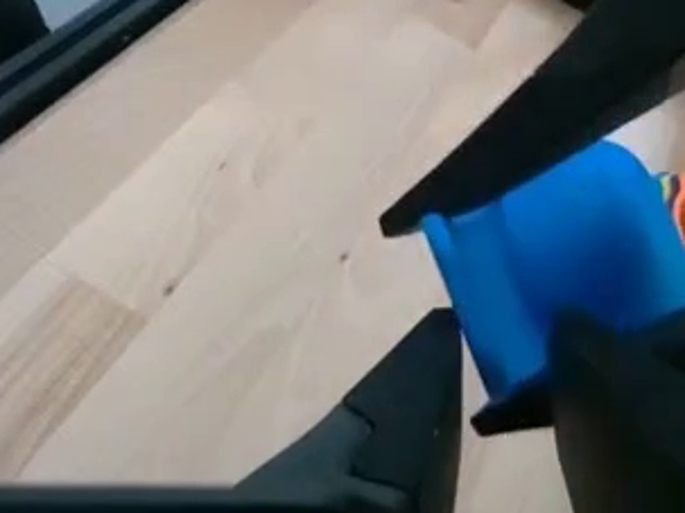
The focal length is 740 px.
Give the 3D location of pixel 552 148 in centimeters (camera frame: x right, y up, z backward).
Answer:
(3.2, 1.6, -10.6)

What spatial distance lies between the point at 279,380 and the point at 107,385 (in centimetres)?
6.1

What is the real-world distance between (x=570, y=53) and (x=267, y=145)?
0.262 metres

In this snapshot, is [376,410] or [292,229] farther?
[292,229]

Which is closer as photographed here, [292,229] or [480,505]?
[480,505]

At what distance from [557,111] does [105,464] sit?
0.680 ft

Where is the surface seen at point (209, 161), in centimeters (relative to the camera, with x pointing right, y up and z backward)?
(-5.9, 4.4, -34.1)

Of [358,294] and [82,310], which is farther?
[358,294]

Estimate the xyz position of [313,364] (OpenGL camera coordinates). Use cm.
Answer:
(-1.0, -4.3, -29.5)

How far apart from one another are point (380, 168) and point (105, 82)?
13.5 centimetres

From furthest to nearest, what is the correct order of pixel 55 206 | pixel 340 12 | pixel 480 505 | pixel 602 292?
pixel 340 12
pixel 55 206
pixel 480 505
pixel 602 292

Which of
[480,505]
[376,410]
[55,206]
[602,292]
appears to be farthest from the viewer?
[55,206]

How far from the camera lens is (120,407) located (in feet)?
0.880

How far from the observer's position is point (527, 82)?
0.354ft

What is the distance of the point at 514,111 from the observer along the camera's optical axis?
109 millimetres

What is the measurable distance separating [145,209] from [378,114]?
0.444 ft

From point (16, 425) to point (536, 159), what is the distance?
0.700ft

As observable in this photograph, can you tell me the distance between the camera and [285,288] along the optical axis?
31.2cm

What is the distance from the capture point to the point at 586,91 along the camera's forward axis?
4.04 inches

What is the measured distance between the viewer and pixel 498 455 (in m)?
0.292

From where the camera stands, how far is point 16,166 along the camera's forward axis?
1.030 ft

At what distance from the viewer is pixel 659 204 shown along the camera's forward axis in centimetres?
10.8

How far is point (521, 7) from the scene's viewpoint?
484 millimetres
